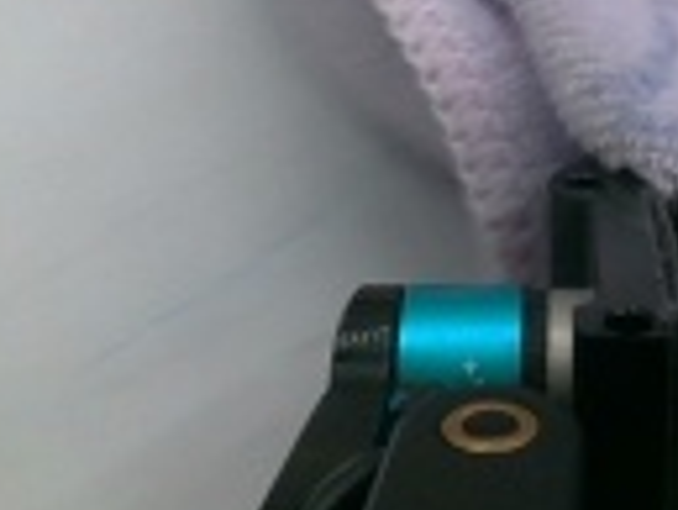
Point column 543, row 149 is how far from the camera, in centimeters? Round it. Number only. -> 10
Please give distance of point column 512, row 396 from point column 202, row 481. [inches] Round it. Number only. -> 2
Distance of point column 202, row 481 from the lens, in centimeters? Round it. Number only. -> 11
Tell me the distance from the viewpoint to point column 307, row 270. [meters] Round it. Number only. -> 0.12
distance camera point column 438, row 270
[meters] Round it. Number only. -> 0.11
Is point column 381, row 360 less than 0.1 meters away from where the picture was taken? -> yes
